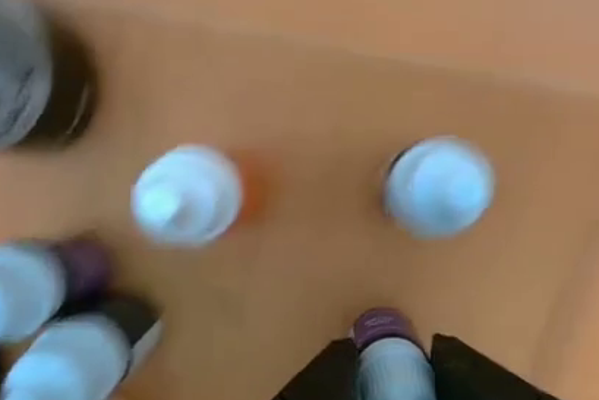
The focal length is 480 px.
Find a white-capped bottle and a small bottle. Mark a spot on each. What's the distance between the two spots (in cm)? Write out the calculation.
White-capped bottle: pixel (92, 347), depth ≈ 9.8 cm
Small bottle: pixel (186, 189), depth ≈ 8.3 cm
Difference in the image plane ≈ 3.9 cm
Depth difference = 9.8 - 8.3 = 1.5 cm
Straight-line distance = √(difference in the image plane² + depth difference²) = √(3.9² + 1.5²) = 4.2 cm
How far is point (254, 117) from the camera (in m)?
0.115
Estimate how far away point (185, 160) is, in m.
0.087
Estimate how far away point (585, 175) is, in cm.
12.2
